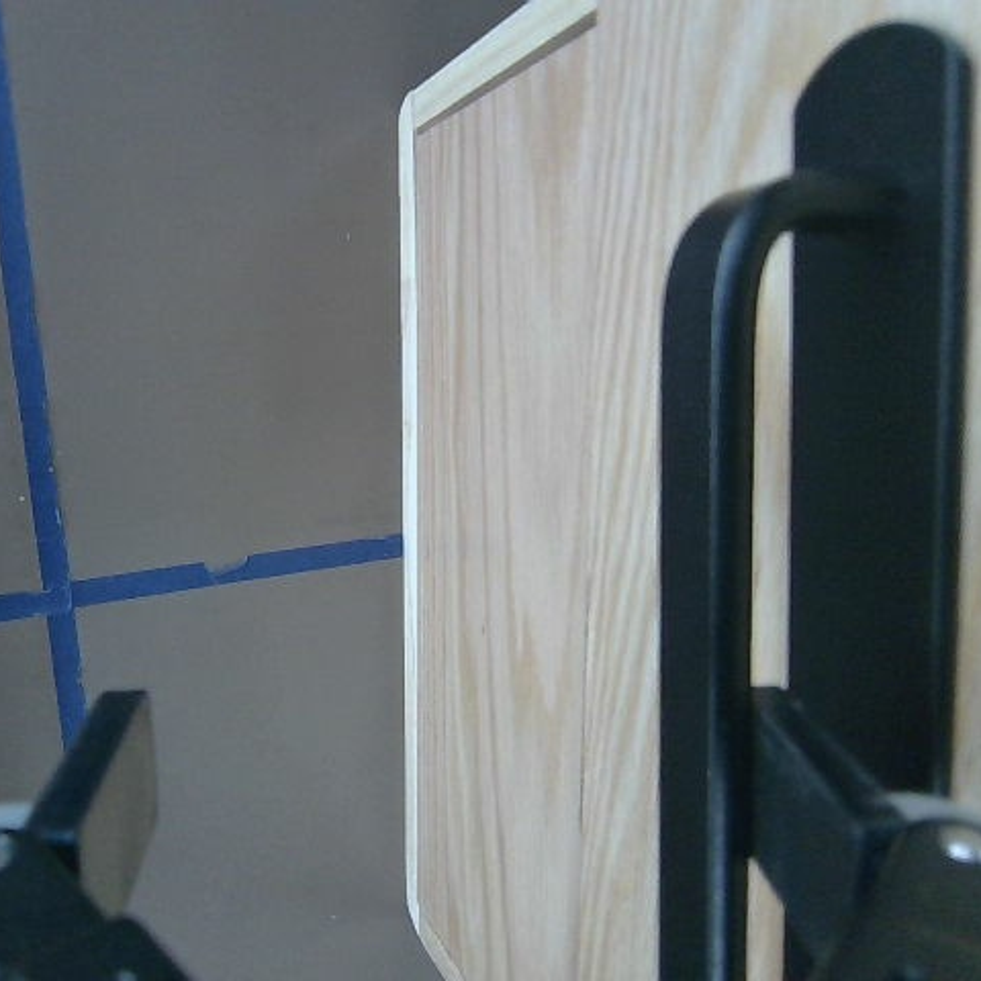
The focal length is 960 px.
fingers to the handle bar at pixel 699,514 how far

About 6 centimeters from the handle bar at pixel 699,514.

